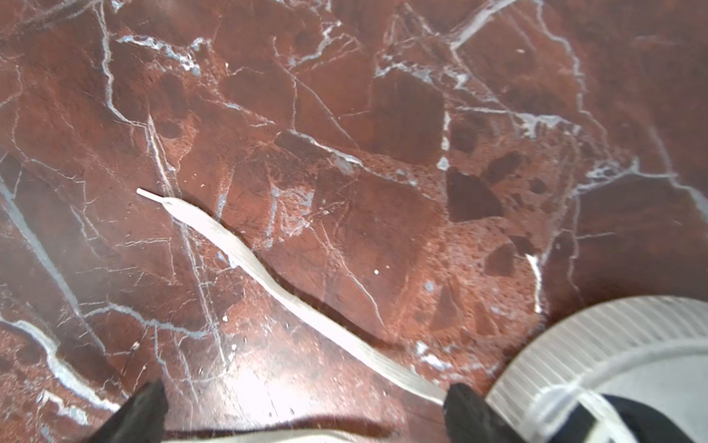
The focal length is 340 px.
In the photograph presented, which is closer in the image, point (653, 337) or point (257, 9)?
point (653, 337)

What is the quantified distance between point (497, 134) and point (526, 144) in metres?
0.014

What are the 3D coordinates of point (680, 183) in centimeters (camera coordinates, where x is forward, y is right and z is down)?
(18.3, 14.8, -1.8)

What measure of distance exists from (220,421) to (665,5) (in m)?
0.297

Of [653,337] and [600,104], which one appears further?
[600,104]

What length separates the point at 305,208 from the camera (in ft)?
0.599

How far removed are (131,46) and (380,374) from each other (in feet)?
0.732

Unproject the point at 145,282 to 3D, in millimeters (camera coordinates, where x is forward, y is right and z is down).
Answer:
(184, -123, 34)

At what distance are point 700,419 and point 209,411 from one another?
21.5 centimetres

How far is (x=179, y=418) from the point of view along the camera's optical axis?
189 millimetres

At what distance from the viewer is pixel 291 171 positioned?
0.181m

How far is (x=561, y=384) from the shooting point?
0.520ft

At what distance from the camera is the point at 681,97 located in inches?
7.12

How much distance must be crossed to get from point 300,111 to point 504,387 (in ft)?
0.531

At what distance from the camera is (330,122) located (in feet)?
0.590

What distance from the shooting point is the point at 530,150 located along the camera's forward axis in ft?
0.596

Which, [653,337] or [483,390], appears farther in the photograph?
[483,390]

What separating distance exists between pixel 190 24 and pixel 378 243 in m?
0.157

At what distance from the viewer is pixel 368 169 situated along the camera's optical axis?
7.15 inches

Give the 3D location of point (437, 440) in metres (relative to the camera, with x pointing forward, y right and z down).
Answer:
(0.189, 0.041, 0.105)

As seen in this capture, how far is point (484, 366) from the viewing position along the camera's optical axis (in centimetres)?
18.8
